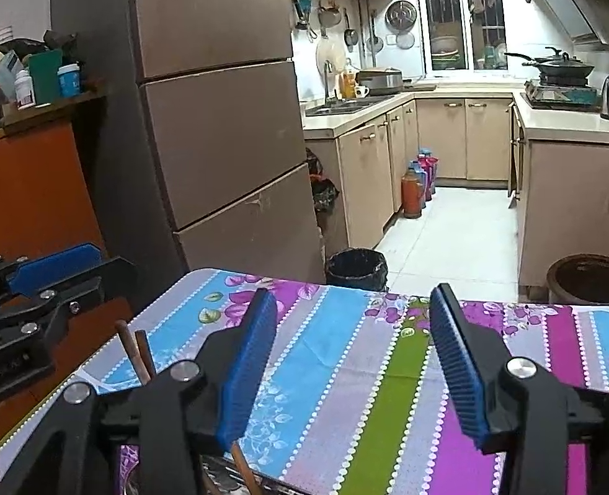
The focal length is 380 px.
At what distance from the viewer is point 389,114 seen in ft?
7.14

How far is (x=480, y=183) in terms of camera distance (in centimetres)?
277.9

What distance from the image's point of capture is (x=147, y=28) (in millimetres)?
671

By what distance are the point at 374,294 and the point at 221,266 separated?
51.9 centimetres

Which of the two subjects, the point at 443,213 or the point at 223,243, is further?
the point at 443,213

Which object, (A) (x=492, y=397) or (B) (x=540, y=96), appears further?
(B) (x=540, y=96)

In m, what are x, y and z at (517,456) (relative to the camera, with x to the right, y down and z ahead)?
(0.039, 0.042, 0.057)

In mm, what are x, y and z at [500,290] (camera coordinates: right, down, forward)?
(930, 227, 1656)

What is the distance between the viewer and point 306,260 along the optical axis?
1.34 metres

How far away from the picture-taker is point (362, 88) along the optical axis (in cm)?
268.7

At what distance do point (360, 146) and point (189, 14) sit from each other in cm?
121.6

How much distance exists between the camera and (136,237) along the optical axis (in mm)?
996

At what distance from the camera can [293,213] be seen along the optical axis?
122.7 cm

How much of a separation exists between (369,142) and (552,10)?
5.311 feet

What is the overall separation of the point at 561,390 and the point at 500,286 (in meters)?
1.85

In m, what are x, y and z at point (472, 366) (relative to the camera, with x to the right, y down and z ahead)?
(0.040, 0.030, 0.084)

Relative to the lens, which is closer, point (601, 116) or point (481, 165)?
point (601, 116)

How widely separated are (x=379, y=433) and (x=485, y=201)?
257.3 centimetres

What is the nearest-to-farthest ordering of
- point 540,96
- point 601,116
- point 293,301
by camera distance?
point 293,301 → point 601,116 → point 540,96

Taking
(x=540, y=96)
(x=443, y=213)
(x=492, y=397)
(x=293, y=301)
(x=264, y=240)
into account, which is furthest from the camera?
(x=443, y=213)

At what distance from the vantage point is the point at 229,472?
0.23 metres

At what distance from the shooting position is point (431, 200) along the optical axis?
2740mm

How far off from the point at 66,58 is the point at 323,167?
119.6 cm
